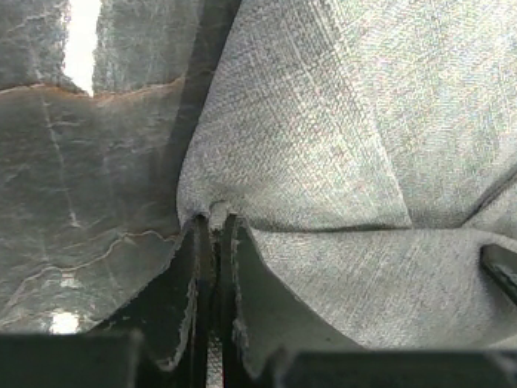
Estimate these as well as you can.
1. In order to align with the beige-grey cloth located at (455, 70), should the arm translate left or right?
right
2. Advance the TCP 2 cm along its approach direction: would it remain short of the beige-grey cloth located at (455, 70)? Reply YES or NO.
YES
